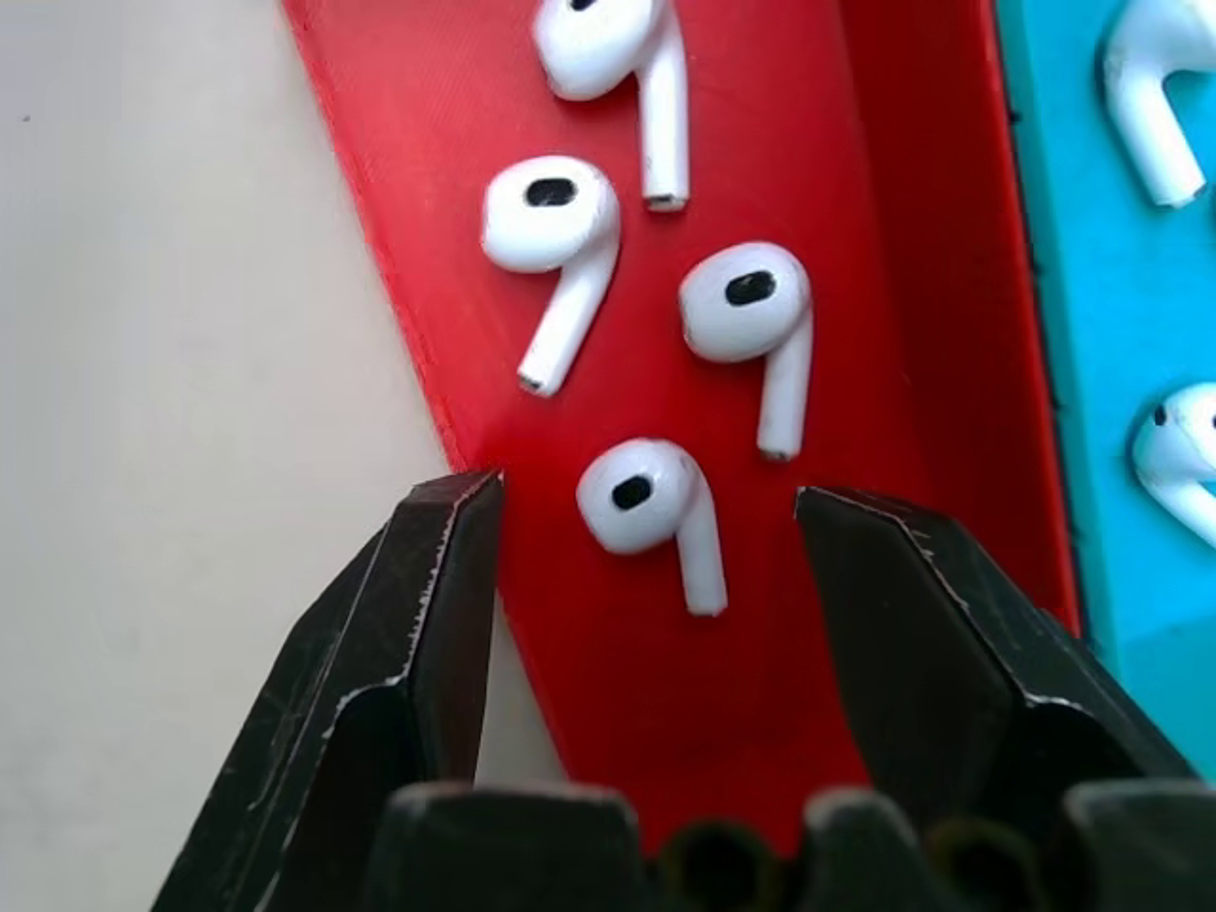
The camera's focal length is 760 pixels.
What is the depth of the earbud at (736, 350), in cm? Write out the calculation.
Actual span ≈ 1.5 cm
Edge pixels: (694, 350), (810, 350)
Apparent span = 810 - 694 = 116 px
Depth = focal length × actual span / apparent span = 760 × 1.5 / 116 = 9.8 cm
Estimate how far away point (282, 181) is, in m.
0.100
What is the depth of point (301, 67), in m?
0.097
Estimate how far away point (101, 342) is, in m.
0.102
